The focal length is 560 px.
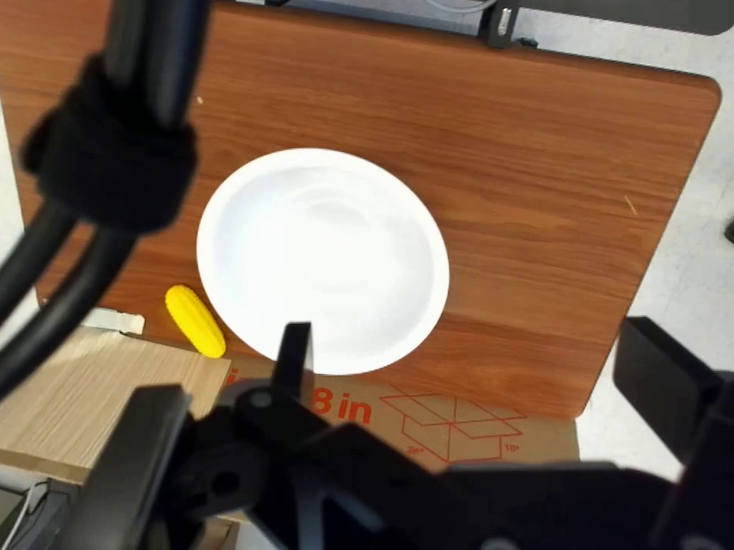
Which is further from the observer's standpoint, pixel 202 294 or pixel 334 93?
pixel 202 294

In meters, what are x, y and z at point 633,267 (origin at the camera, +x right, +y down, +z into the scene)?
(0.234, -0.006, 0.490)

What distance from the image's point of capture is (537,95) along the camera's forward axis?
0.43 m

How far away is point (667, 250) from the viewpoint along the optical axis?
127.9 cm

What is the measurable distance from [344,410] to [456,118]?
31.4cm

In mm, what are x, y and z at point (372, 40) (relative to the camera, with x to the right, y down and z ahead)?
(4, -181, 434)

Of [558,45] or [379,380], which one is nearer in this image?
[379,380]

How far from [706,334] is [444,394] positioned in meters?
1.08

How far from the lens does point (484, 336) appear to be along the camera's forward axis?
0.55 m

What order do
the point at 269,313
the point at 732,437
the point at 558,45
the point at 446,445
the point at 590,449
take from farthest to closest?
the point at 590,449 > the point at 558,45 > the point at 446,445 > the point at 269,313 > the point at 732,437

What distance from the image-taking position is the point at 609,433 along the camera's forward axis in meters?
1.57

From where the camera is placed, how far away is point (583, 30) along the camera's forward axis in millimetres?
1075

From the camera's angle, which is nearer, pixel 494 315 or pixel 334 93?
pixel 334 93

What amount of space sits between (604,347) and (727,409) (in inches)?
18.07

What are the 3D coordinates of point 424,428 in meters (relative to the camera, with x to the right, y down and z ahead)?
(0.059, 0.159, 0.576)

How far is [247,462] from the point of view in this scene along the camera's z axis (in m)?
0.10

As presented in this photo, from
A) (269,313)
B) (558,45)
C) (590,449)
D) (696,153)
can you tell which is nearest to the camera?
(696,153)

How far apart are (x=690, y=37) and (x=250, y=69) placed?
0.97 m

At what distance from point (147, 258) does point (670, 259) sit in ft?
3.84

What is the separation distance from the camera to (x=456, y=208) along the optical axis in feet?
1.60

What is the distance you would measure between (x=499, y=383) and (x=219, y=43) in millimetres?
409

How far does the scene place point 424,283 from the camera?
462 millimetres

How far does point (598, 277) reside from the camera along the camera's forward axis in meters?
0.50
